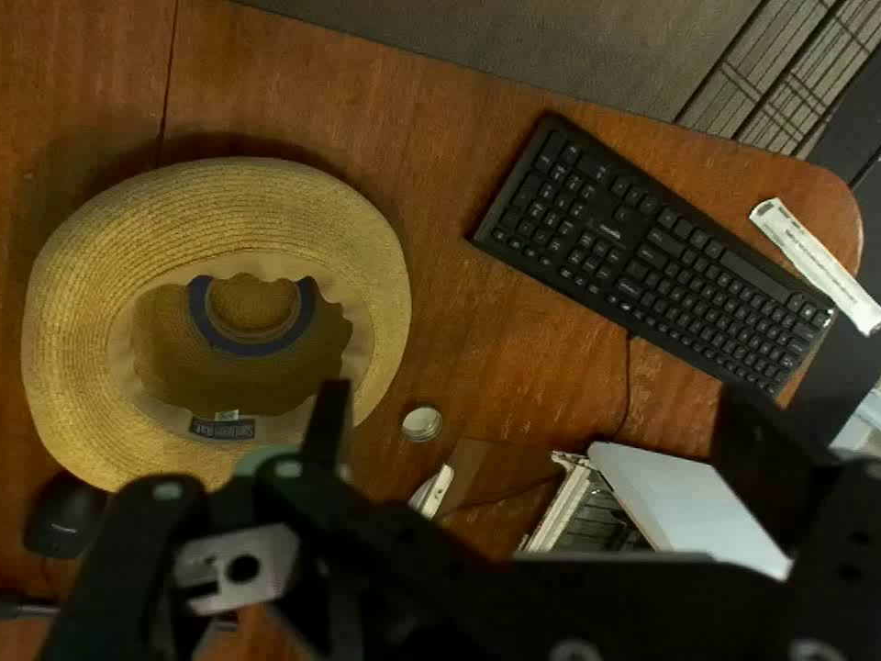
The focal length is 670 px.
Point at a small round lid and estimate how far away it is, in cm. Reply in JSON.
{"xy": [420, 424], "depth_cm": 72.1}
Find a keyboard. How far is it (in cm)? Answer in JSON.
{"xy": [655, 257], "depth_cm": 68.1}
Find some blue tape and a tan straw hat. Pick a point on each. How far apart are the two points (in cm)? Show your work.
Blue tape: pixel (235, 347), depth ≈ 62.7 cm
Tan straw hat: pixel (94, 322), depth ≈ 48.4 cm
Offset across the image ≈ 6.8 cm
Depth offset = 62.7 − 48.4 = 14.3 cm
Total distance = √(offset across the image² + depth offset²) = √(6.8² + 14.3²) = 15.8 cm
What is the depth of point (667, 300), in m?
0.709
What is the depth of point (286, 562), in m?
0.116
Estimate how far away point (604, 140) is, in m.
0.626
